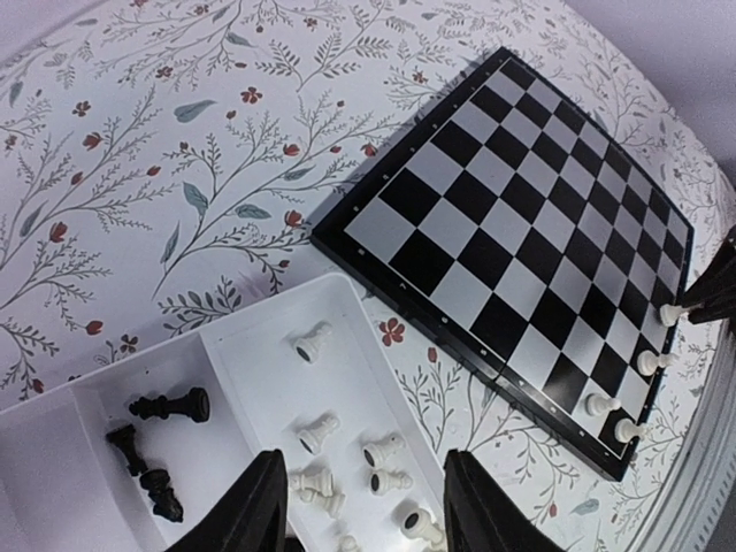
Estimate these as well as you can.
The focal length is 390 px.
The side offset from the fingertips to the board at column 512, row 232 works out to 100 mm to the right.
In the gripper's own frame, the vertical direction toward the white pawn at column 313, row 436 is down.
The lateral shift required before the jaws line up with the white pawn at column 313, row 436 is 28 mm to the left.
